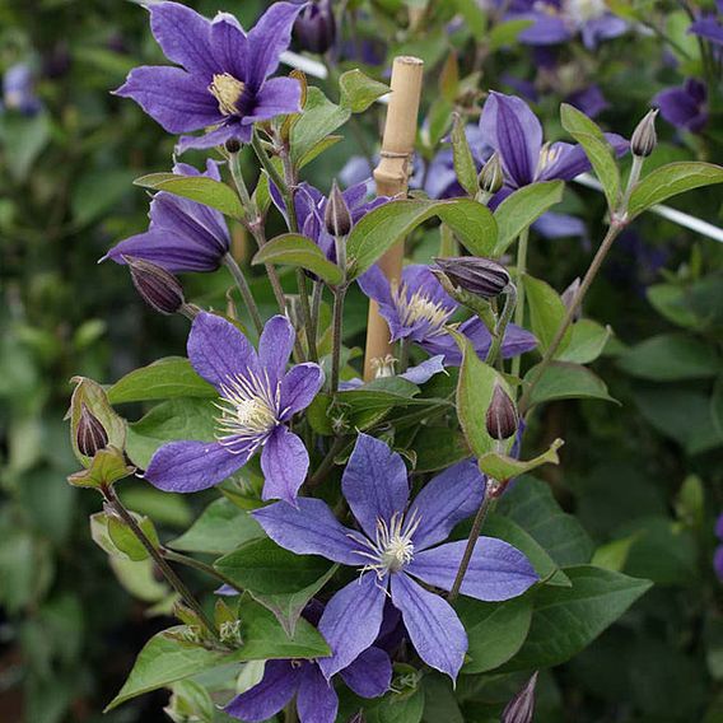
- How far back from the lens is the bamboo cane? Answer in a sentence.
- From the viewpoint of this photo, the bamboo cane is 24 inches away.
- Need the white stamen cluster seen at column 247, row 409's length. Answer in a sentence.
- At full length, the white stamen cluster seen at column 247, row 409 measures close to 1 inch.
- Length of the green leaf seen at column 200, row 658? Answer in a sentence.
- Lengthwise, the green leaf seen at column 200, row 658 comes in at around 3 inches.
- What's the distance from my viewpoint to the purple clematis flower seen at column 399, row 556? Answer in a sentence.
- The distance from the camera to the purple clematis flower seen at column 399, row 556 is 22 inches.
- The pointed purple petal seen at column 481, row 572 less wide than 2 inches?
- yes
